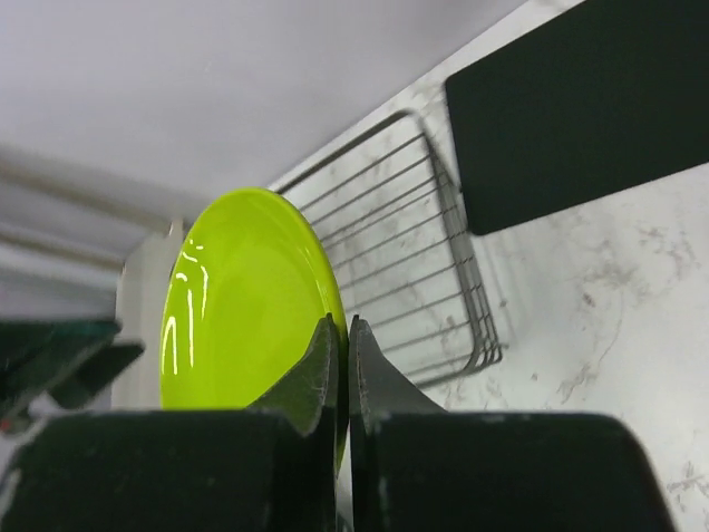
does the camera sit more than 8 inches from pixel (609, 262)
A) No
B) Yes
B
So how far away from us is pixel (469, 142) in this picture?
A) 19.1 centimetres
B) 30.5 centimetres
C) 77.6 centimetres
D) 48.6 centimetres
D
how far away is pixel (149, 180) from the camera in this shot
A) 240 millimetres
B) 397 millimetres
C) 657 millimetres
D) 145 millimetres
C
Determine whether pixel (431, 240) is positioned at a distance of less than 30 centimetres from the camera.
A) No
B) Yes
A
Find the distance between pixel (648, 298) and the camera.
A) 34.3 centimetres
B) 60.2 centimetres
A
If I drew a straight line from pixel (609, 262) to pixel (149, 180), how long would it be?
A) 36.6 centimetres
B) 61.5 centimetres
B
